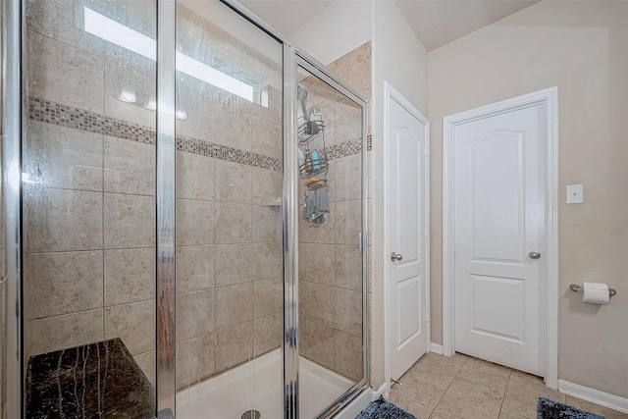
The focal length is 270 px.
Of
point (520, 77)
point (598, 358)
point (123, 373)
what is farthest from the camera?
point (520, 77)

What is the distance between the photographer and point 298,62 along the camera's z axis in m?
1.41

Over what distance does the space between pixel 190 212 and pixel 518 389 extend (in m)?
2.42

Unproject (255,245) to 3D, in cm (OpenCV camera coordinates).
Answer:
(-32, 20, 151)

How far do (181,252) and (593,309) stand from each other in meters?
2.52

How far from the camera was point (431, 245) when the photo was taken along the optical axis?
2488mm

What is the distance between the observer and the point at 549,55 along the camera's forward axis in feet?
6.40

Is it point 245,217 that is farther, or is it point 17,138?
point 245,217

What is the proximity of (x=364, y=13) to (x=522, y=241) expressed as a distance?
6.68 feet

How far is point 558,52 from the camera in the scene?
192cm

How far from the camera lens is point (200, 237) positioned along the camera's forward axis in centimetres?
138

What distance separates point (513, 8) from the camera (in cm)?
204

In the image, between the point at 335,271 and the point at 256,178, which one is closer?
the point at 256,178

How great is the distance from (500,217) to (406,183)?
2.65 ft

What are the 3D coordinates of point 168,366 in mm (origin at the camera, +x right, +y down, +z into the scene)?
(-505, 544, 938)

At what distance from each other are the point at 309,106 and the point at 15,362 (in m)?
1.52

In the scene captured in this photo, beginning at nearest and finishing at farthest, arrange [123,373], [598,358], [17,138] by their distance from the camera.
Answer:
[17,138] < [123,373] < [598,358]

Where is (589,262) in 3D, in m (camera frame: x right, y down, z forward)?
(1.81, 0.35, 1.78)

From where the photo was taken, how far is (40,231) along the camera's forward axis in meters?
1.08

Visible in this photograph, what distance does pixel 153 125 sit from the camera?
1413 mm

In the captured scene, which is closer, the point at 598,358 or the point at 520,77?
the point at 598,358

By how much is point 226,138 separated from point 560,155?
7.39 ft

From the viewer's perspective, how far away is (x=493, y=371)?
82.5 inches
